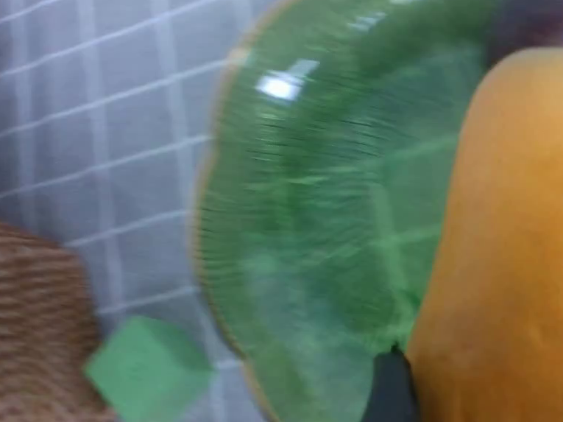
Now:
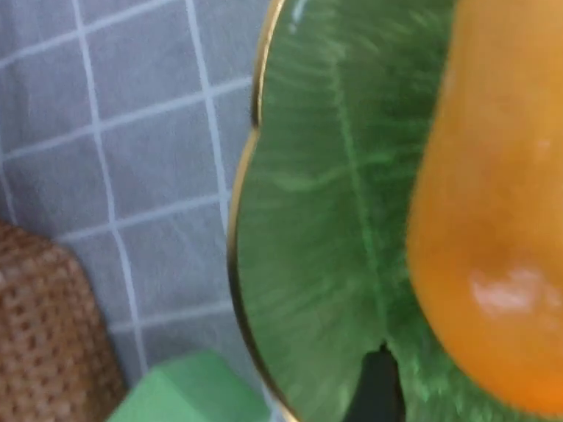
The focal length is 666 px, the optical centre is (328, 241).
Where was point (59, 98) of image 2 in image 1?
[77, 147]
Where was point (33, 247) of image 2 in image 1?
[49, 245]
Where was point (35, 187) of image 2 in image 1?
[52, 208]
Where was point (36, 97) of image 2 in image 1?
[60, 146]
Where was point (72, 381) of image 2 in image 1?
[71, 336]
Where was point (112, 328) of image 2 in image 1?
[103, 310]
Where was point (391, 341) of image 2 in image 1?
[298, 302]
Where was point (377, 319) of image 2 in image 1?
[289, 287]
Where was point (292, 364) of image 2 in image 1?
[227, 297]
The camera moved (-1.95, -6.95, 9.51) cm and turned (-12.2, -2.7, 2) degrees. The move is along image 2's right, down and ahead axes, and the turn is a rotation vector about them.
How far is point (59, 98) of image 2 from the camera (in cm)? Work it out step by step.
Match in image 1: (77, 147)
Lens distortion: small
Without the rotation = (77, 147) rotated by (12.2, 2.7, -2) degrees = (94, 7)
Shift in y = 7 - 98 = -91 px
Pixels from centre = 7 - 241 = -234 px
Depth = (focal length * move down - pixels from centre * move ahead) / shift = (666 * (-6.95) - (-234) * 9.51) / (-91) = (-4628.7 - (-2225.34)) / (-91) = -2403.36 / (-91) = 26.4 cm
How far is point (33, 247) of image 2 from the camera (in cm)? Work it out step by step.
Match in image 1: (49, 245)
Lens distortion: small
Without the rotation = (49, 245) rotated by (12.2, 2.7, -2) degrees = (78, 112)
Shift in y = 112 - 247 = -135 px
Pixels from centre = 112 - 241 = -129 px
Depth = (focal length * move down - pixels from centre * move ahead) / shift = (666 * (-6.95) - (-129) * 9.51) / (-135) = (-4628.7 - (-1226.79)) / (-135) = -3401.91 / (-135) = 25.2 cm
